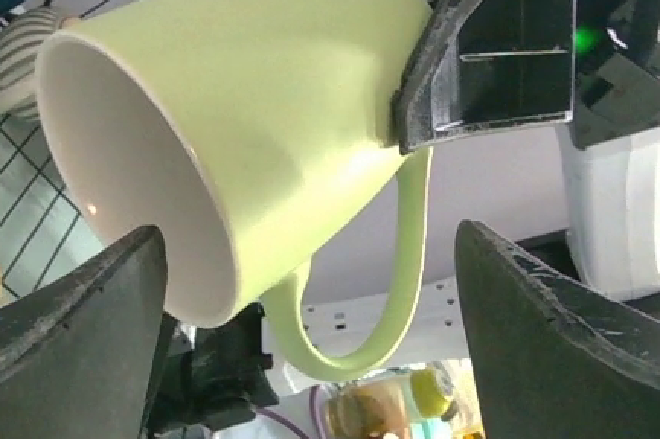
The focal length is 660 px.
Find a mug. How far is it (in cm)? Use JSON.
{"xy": [215, 90], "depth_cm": 13.9}
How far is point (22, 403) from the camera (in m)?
0.07
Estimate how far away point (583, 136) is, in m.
0.36
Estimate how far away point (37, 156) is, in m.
0.61
